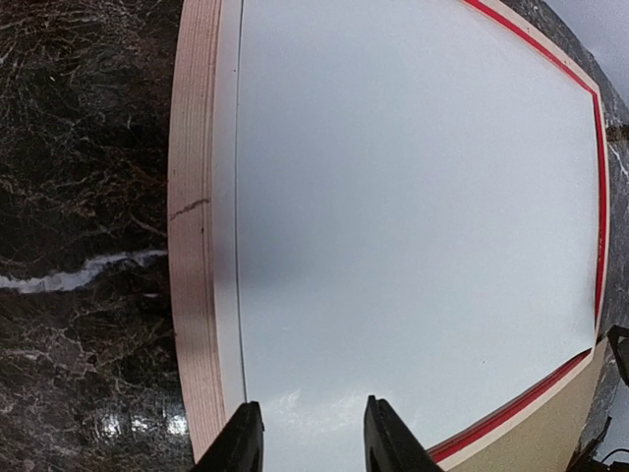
Of the surface at (531, 87) and the surface at (443, 114), the lower depth value goes to the surface at (443, 114).
The distance from the camera to the surface at (542, 101) is 8.9 inches.
From where the picture was taken, the surface at (35, 178) is about 4.0 inches away.
In camera coordinates, the surface at (53, 175) has a depth of 4.1 inches.
